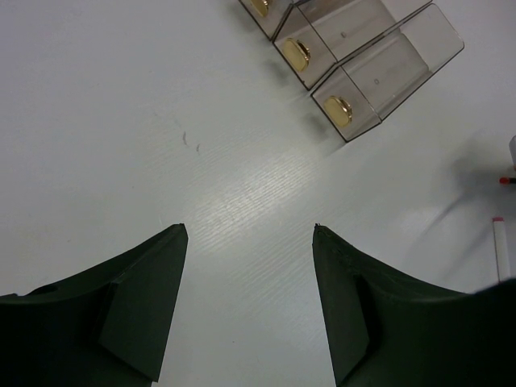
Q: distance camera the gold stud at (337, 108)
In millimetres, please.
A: around 362 mm
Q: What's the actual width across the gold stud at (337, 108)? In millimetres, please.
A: around 27 mm
